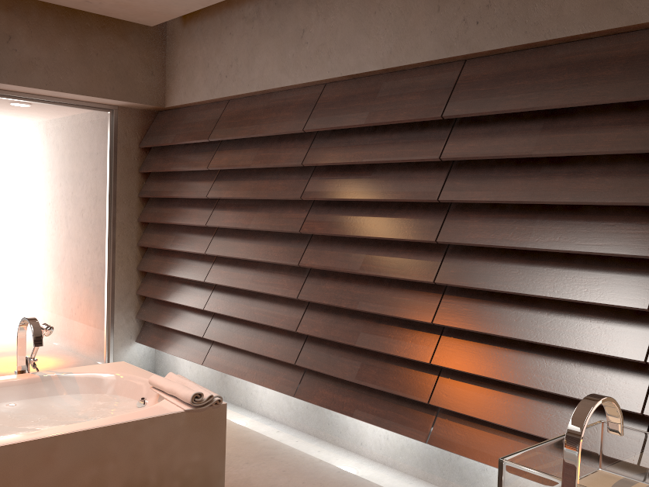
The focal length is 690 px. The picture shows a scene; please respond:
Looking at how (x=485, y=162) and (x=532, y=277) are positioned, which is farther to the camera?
(x=485, y=162)

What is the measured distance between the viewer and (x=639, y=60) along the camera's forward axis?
2549mm

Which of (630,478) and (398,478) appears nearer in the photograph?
(630,478)

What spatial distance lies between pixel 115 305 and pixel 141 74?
1.73 metres

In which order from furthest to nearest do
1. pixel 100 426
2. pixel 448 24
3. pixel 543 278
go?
pixel 448 24 → pixel 543 278 → pixel 100 426

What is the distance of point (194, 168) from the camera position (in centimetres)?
472

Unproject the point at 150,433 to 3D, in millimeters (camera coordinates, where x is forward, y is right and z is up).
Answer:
(2477, -626, -683)

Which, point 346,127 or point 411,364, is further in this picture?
point 346,127

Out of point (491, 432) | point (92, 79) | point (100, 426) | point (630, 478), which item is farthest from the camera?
point (92, 79)

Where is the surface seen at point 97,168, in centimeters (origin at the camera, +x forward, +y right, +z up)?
(515, -169, 56)

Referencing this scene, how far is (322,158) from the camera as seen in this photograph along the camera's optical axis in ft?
12.4

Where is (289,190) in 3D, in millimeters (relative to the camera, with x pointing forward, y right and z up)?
(3991, -202, 307)

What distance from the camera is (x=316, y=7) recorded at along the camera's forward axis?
153 inches

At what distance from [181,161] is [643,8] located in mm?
3254

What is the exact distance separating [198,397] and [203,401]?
0.02 m

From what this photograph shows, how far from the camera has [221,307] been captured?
4.52 metres

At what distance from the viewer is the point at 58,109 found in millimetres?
4941

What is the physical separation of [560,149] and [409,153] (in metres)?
0.79

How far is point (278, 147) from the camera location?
13.5 ft

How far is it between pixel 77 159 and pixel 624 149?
3.87m

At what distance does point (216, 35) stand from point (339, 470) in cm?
293

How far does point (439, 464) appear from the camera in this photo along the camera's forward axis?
3368 mm

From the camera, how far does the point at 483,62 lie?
313cm
